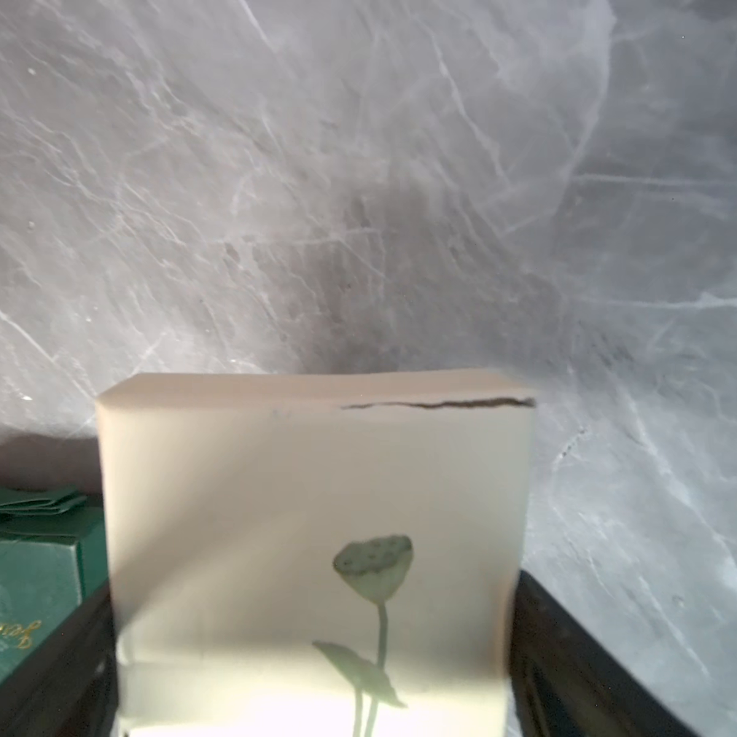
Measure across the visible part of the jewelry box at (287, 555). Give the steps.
True size: about 8.3 cm
Edge pixels: (109, 557), (521, 553)
Size in pixels = sqrt((521 - 109)^2 + (557 - 553)^2) = 412 px
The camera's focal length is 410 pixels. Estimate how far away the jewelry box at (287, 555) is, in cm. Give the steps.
Depth = focal length * true size / size in pixels = 410 * 8.3 / 412 = 8.3 cm
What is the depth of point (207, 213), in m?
0.16
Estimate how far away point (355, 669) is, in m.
0.09
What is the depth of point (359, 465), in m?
0.08
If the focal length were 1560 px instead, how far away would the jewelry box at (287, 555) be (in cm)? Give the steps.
Depth = focal length * true size / size in pixels = 1560 * 8.3 / 412 = 31.4 cm
